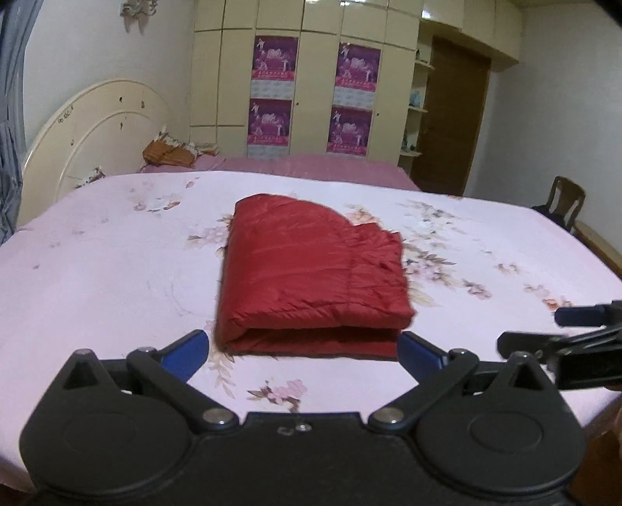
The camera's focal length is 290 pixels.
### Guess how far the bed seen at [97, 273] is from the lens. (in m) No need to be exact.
0.4

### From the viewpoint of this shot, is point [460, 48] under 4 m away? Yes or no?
Yes.

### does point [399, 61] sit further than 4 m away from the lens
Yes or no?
No.

